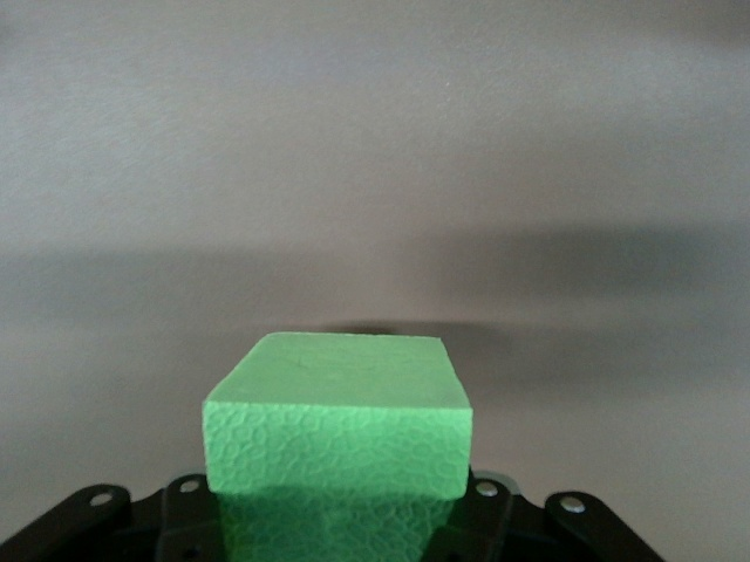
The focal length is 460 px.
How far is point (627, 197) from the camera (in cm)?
19.1
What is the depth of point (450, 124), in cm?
18.0
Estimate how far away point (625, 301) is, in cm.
20.1
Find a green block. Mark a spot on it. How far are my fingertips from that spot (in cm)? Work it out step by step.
Where the fingertips would meet: at (350, 457), depth ≈ 16.4 cm
Green block: at (345, 415), depth ≈ 10.3 cm
Ahead = object depth - fingertip depth = 10.3 - 16.4 = -6.1 cm
Right of the fingertips ≈ 0.3 cm
Down from the fingertips ≈ -3.3 cm
Distance = √(ahead² + right² + down²) = √((-6.1)² + 0.3² + (-3.3)²) = 6.9 cm
